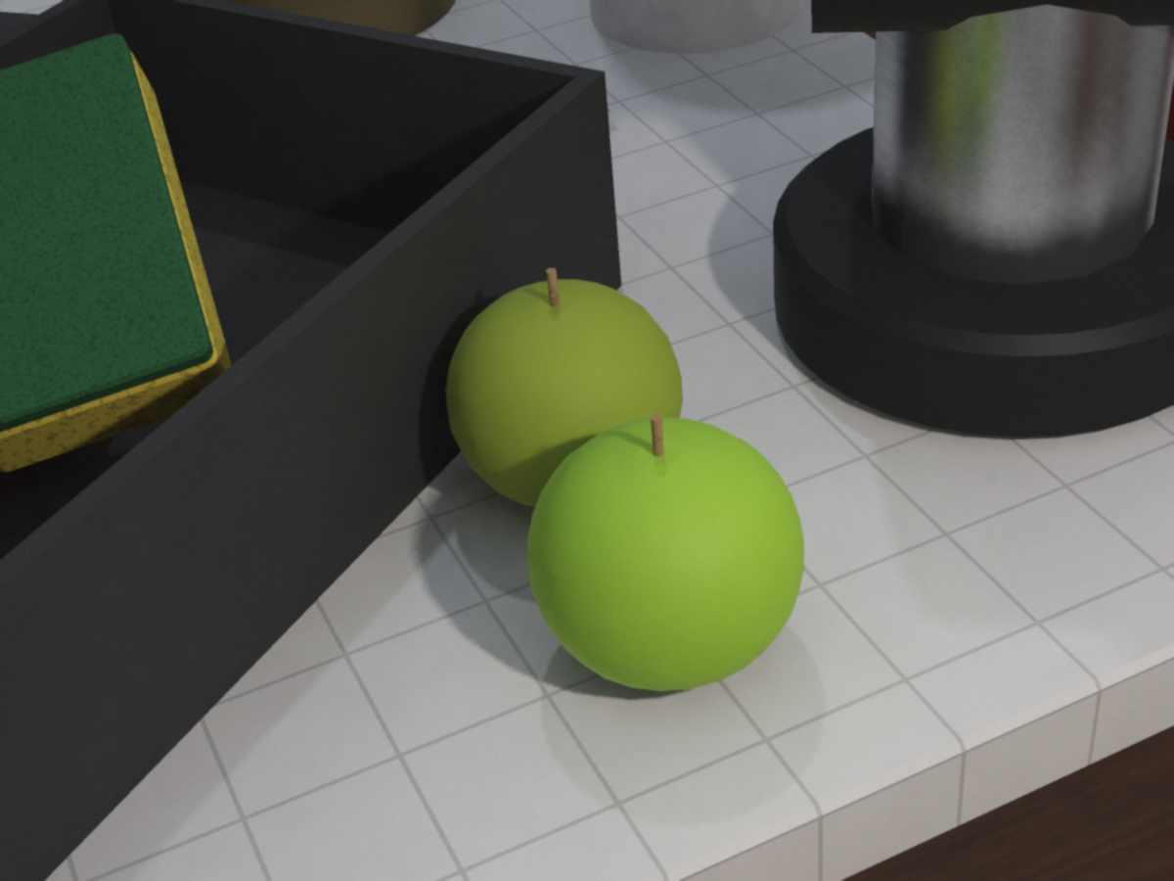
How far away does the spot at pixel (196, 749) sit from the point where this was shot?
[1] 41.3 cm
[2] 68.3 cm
[1]
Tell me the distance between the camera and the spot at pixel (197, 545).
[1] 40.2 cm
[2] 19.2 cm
[1]
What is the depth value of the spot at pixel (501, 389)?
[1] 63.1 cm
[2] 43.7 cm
[2]
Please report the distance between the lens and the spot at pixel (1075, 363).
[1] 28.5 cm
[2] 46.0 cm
[2]
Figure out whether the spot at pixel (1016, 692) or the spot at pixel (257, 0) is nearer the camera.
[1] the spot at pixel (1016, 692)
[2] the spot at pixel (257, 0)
[1]
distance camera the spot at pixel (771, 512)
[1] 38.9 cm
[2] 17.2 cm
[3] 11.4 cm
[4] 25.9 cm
[1]
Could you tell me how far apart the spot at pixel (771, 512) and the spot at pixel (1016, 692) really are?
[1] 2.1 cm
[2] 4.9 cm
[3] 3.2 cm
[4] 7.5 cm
[4]
